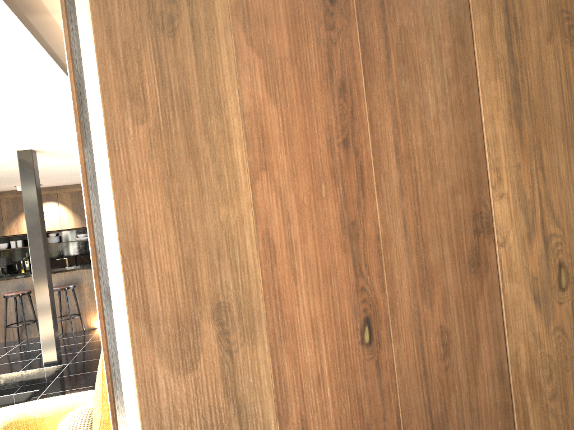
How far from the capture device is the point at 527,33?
127 cm

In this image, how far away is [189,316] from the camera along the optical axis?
1112 mm

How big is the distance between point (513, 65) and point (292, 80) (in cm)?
58

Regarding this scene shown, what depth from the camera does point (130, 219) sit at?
1.09m

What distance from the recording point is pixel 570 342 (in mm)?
1293

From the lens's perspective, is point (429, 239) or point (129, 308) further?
point (429, 239)

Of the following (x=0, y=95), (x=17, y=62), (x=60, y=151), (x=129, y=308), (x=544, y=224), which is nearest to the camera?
(x=129, y=308)

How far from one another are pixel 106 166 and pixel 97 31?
0.29 m

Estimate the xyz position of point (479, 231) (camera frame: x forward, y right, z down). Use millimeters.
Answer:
(1246, 483, 24)

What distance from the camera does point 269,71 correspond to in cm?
115

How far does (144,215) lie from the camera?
110cm

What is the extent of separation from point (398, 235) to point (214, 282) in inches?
17.9

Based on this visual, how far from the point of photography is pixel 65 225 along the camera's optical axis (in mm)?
10849

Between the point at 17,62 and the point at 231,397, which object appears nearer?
the point at 231,397

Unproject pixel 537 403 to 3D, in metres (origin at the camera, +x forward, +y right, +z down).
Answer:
(1.27, 0.64, 0.47)

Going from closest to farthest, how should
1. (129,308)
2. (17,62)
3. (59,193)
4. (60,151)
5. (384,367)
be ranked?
(129,308), (384,367), (17,62), (60,151), (59,193)

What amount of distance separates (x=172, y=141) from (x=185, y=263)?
28 cm

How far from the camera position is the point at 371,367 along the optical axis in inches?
46.9

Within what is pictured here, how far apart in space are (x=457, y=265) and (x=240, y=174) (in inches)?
22.8

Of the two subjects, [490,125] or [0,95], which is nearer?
[490,125]

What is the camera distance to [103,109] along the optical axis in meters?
1.08

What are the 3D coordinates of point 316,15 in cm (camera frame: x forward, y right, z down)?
(117, 7, -49)

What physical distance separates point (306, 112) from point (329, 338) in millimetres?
534
